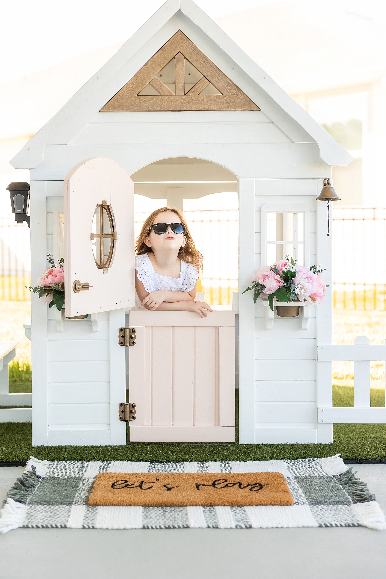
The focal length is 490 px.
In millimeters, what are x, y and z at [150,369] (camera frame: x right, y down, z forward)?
(-332, 616, 3764)

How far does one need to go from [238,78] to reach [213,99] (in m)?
0.24

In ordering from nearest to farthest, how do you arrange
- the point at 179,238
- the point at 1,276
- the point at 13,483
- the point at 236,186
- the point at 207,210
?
1. the point at 13,483
2. the point at 179,238
3. the point at 236,186
4. the point at 207,210
5. the point at 1,276

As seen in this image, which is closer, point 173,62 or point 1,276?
point 173,62

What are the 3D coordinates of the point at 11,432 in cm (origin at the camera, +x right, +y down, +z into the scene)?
(-158, 124, 423)

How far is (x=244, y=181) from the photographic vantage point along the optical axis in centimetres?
375

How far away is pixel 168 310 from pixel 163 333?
0.60ft

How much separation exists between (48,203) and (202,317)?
148 centimetres

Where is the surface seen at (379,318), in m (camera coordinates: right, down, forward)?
(3.95, 0.63, 10.35)

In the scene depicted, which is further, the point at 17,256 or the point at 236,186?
the point at 17,256

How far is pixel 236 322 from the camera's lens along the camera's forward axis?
5.70 m

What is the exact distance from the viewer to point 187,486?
120 inches

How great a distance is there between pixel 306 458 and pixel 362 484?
50cm

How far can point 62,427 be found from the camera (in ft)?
12.5

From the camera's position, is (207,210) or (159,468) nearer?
(159,468)

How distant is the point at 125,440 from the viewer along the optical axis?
377 cm

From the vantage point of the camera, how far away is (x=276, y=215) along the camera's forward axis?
5.30 m

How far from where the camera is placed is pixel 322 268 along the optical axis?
149 inches

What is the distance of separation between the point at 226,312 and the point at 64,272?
4.15 feet

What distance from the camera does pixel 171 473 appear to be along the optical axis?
3.27 meters

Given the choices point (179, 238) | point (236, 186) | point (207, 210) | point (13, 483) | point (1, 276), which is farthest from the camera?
point (1, 276)

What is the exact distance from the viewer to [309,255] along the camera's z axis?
12.4ft

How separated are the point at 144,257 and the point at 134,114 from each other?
1.10 metres
